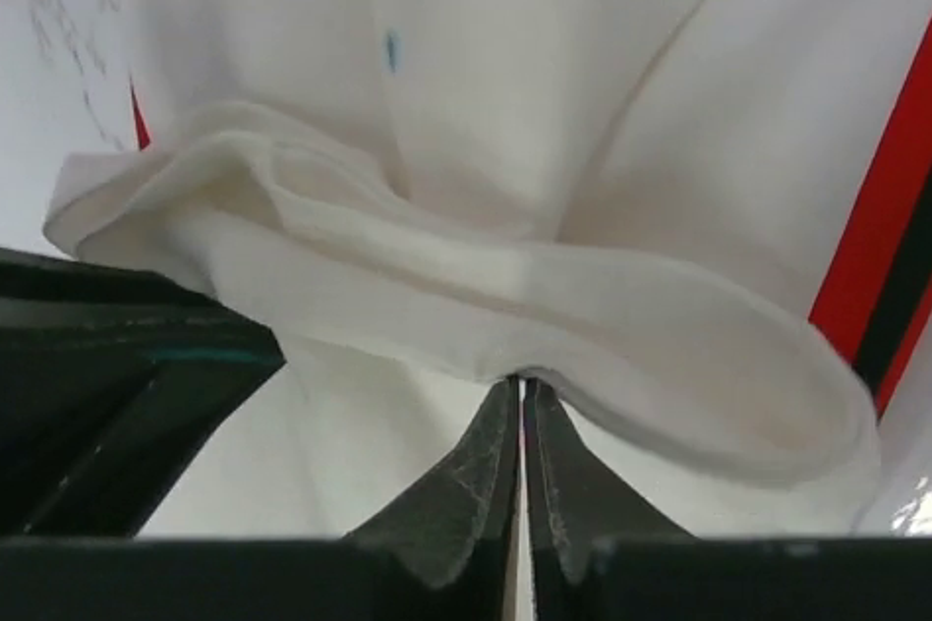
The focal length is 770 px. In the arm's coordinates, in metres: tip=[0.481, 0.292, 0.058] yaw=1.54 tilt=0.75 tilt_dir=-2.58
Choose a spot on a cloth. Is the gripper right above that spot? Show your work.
Cloth: at (563, 77)
Going straight down, the gripper lands at: (586, 353)
Offset right in the picture ≈ -0.004 m
Offset up in the picture ≈ 0.061 m
Picture right, in the arm's axes = (cos(yaw), sin(yaw)) = (cos(1.54), sin(1.54)) = (0.031, 1.000)
Picture up, in the arm's axes = (-sin(yaw), cos(yaw)) = (-1.000, 0.031)
Move = offset right · picture right + offset up · picture up = -0.004 · (0.031, 1.000) + 0.061 · (-1.000, 0.031) = (-0.061, -0.002) m
New position = tip + move = (0.481, 0.292) + (-0.061, -0.002) = (0.420, 0.290) m
Distance to move = √((-0.061)² + (-0.002)²) = 0.061 m
Lined up (within 0.02 m)? 0.061 ≥ 0.02, so no
